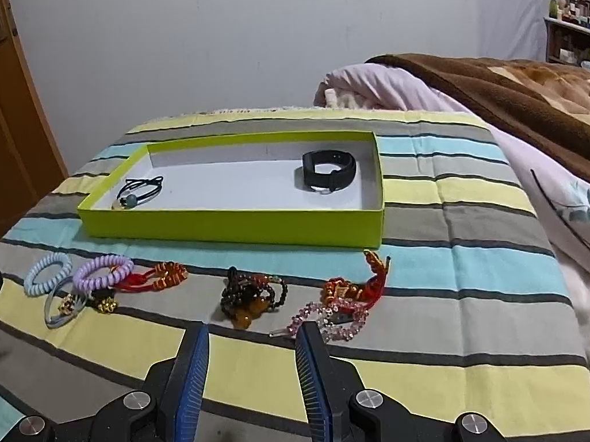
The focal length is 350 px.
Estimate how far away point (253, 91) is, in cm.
135.7
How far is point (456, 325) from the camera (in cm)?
18.8
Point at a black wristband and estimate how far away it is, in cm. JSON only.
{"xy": [339, 178], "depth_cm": 31.4}
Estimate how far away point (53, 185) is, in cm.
107.4
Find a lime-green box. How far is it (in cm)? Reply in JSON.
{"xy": [228, 188], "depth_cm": 36.1}
